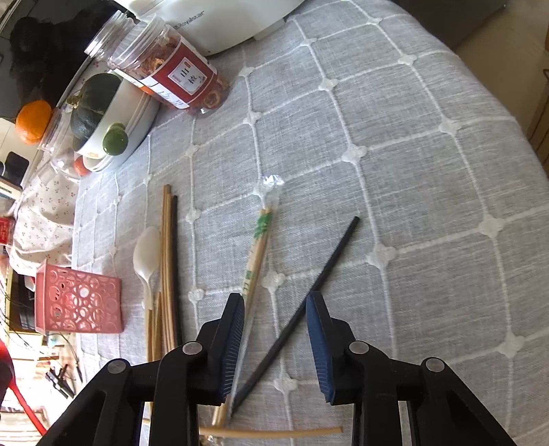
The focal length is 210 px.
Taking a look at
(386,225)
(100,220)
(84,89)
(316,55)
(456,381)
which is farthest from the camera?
(100,220)

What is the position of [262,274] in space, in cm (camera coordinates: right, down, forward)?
(-0.9, 3.0, 16.8)

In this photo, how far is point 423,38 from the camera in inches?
5.56

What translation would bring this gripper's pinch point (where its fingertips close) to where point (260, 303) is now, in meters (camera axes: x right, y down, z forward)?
(-0.011, 0.012, 0.035)

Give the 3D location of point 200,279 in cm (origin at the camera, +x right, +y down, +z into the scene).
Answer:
(-6.0, 3.9, 19.4)

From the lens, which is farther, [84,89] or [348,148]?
[84,89]

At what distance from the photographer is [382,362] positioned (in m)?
0.07

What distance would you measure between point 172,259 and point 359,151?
0.576 feet

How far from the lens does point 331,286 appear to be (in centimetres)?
14.5

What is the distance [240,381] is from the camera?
15.7 centimetres

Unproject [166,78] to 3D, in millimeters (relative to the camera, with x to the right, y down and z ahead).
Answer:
(-96, -134, 177)

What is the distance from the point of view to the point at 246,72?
0.737 feet

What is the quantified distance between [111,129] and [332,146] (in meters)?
0.23

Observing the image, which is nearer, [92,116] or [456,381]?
[456,381]

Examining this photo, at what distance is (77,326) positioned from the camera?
184 millimetres

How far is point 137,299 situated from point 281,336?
0.550 feet

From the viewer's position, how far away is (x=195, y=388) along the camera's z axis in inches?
2.46

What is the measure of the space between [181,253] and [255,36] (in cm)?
25.4

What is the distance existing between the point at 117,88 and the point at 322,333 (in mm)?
349

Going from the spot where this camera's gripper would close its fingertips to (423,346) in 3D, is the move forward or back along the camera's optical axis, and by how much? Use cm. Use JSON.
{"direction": "back", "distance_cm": 1.8}

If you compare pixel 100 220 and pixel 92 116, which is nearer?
pixel 92 116

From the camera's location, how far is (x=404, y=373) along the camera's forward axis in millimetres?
64

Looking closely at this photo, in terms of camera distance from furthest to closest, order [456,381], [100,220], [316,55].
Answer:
[100,220] > [316,55] > [456,381]

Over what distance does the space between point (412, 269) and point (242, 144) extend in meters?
0.16

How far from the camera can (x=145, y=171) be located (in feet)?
0.88

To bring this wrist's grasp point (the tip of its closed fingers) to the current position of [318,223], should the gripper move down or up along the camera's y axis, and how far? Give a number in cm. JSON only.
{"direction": "up", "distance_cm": 4.1}

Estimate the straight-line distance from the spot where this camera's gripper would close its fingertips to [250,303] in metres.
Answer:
0.04
